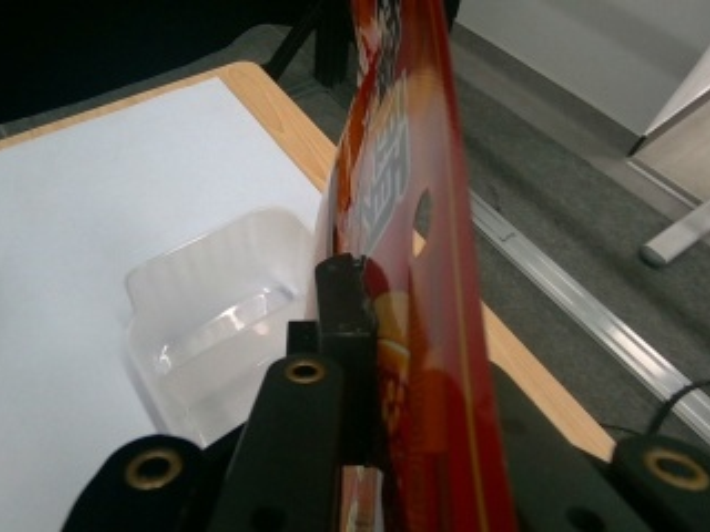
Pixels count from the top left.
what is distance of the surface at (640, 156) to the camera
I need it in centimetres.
152.4
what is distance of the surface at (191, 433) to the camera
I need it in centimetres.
33.6
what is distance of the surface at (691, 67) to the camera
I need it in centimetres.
130.7
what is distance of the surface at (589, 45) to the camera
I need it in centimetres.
146.4
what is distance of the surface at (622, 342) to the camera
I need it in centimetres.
116.8
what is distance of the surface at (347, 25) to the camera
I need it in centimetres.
144.2
